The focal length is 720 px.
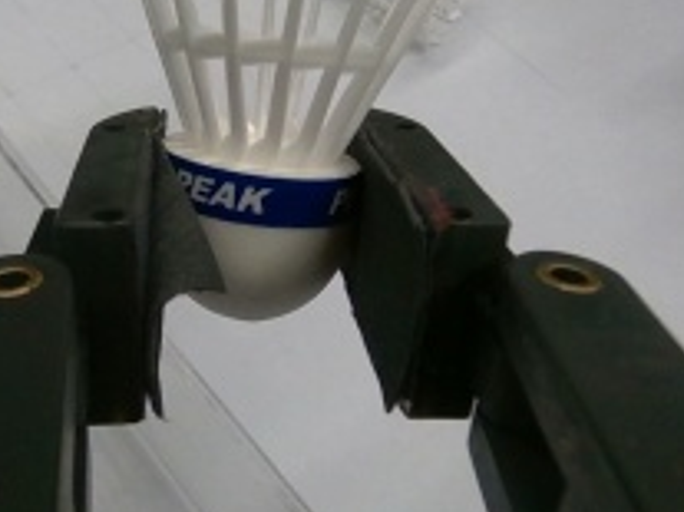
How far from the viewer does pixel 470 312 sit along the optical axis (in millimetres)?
88

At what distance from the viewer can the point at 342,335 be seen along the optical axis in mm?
255

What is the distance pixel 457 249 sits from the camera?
3.32 inches

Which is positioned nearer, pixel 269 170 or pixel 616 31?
pixel 269 170

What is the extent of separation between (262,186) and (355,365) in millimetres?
163

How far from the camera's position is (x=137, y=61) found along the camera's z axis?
0.291 meters

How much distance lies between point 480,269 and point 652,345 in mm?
20

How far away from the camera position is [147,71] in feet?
0.950

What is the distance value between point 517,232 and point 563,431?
23.9 cm

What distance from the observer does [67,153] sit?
25.9 centimetres

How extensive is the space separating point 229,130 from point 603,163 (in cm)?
27.0

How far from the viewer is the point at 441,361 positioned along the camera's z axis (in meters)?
0.090

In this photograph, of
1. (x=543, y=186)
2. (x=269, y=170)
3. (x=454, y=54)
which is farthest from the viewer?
(x=454, y=54)

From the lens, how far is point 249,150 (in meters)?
0.096

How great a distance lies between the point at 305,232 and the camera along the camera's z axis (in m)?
0.101

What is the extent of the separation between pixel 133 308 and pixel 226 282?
0.024 metres

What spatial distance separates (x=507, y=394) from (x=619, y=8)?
36.5 cm

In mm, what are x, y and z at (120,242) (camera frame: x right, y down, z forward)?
(-25, -1, 76)

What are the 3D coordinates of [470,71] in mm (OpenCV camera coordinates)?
(58, -86, 341)

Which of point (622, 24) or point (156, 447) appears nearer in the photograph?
point (156, 447)

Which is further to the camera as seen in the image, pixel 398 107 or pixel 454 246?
pixel 398 107

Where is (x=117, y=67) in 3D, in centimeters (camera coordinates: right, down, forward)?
(-9.5, -7.9, 28.6)

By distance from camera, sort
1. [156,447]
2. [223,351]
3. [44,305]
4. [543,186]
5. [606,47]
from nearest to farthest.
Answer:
[44,305], [156,447], [223,351], [543,186], [606,47]
